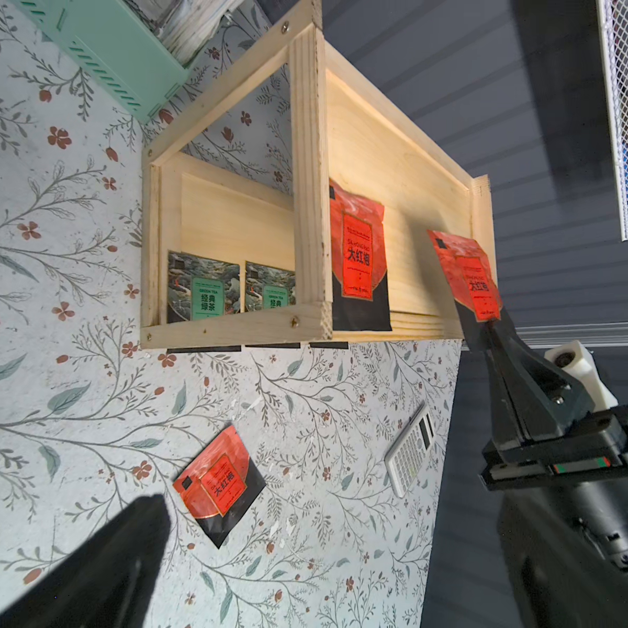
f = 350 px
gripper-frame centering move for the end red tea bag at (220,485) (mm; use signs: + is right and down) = (-115, 231)
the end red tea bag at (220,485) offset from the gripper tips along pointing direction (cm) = 19
